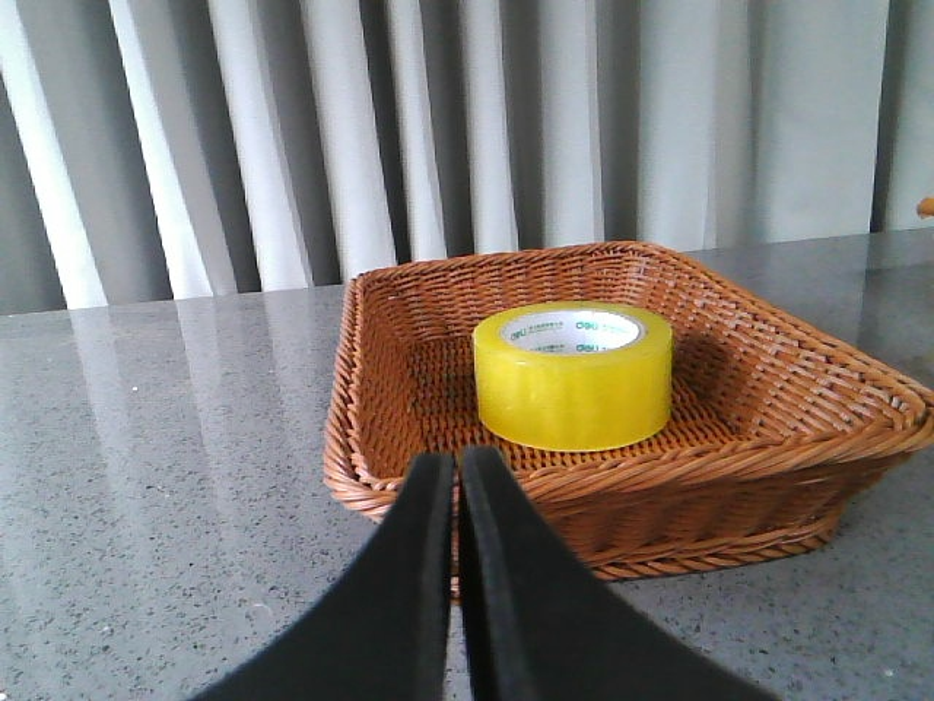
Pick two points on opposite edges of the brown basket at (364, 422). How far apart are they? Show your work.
True span ~ 26.3 cm
Edges: (342, 337), (880, 478)
Span in pixels = sqrt((880 - 342)**2 + (478 - 337)**2) = 556 px
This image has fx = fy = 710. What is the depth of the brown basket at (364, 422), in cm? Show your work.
Depth = focal length * true span / span in pixels = 710 * 26.3 / 556 = 33.6 cm
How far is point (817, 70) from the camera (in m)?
0.72
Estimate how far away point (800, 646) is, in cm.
25.2
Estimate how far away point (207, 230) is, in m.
0.74
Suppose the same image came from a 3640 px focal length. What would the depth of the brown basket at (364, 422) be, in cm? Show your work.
Depth = focal length * true span / span in pixels = 3640 * 26.3 / 556 = 172.2 cm
